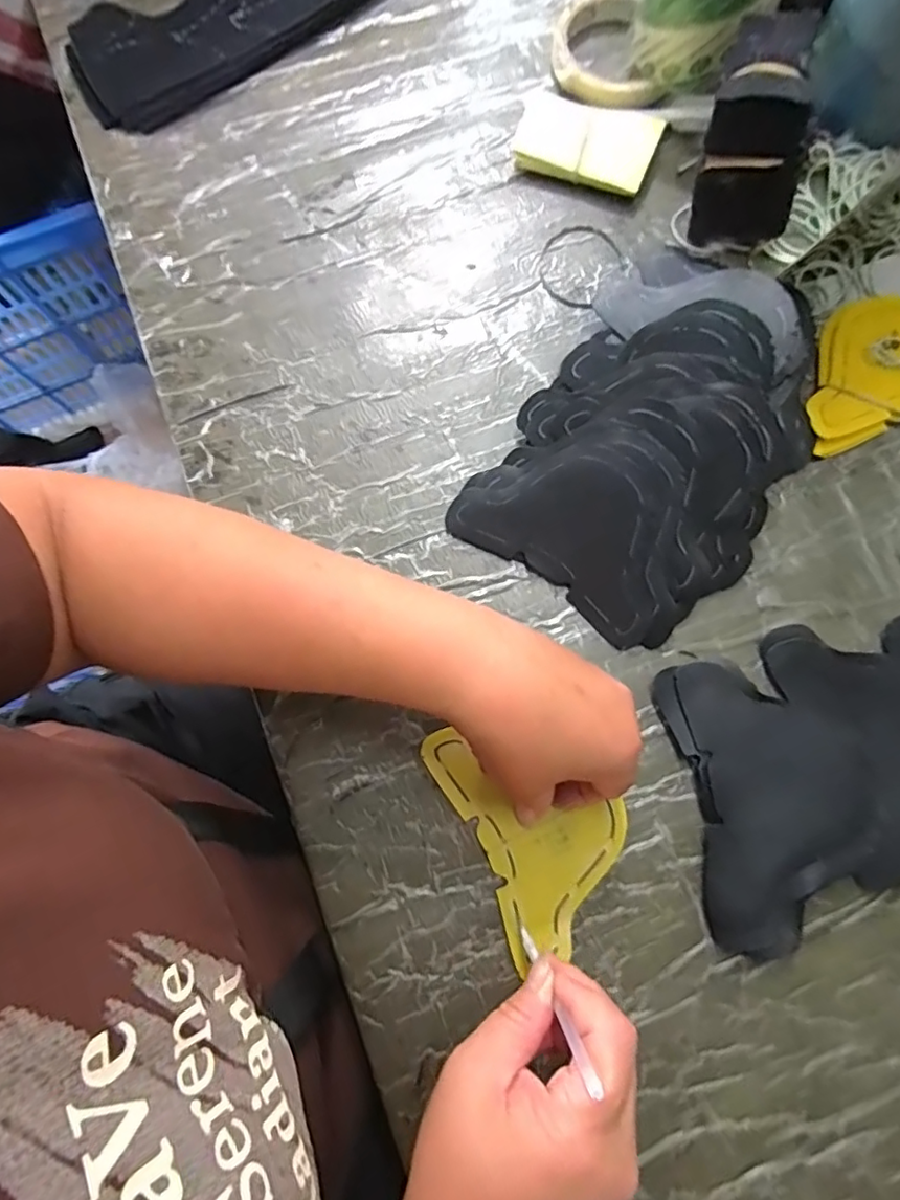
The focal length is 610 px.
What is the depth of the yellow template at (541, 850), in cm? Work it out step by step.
Endpoints: (454, 731), (555, 956)
Real size ≈ 13.5 cm
Size in pixels = √((555 − 454)² + (956 − 731)²) = 247 px
Distance = focal length × real size ÷ size in pixels = 610 × 13.5 ÷ 247 = 33.3 cm
